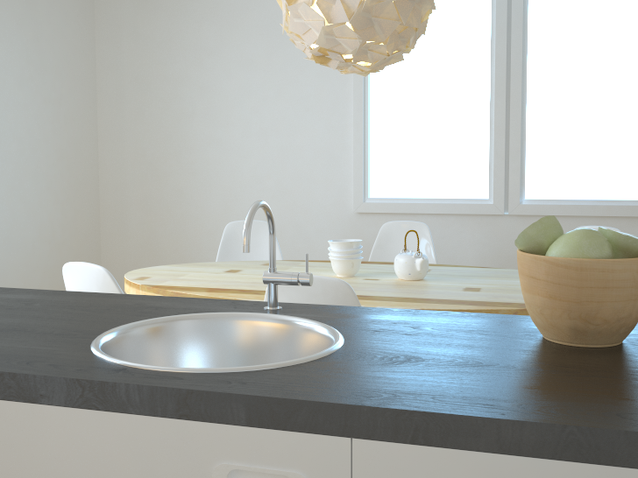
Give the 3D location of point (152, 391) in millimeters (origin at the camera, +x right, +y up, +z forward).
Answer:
(-215, -197, 998)

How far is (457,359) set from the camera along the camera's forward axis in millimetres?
1133

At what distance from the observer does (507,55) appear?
4656 mm

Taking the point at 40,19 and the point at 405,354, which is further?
the point at 40,19

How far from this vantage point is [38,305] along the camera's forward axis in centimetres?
154

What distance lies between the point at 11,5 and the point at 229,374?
418cm

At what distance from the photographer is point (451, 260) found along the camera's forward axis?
486cm

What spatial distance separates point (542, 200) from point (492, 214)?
30 cm

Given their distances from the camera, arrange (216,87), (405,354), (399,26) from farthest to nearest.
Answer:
1. (216,87)
2. (399,26)
3. (405,354)

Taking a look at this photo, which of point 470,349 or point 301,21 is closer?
point 470,349

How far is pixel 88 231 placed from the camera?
5.40m

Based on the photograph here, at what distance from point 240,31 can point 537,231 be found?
165 inches

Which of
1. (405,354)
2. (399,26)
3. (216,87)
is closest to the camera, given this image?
(405,354)

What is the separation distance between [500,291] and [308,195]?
2.26 meters

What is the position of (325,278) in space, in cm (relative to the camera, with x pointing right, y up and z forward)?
(2, -12, 226)

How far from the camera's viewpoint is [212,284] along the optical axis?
3.20 metres

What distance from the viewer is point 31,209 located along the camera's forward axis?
15.6ft

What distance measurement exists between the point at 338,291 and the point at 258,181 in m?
2.99

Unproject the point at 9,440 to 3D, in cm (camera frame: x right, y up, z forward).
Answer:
(-43, -28, 107)

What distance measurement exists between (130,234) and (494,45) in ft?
9.08

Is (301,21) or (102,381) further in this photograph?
(301,21)

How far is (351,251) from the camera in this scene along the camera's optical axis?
11.0ft

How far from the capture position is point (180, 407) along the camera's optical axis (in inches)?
38.9
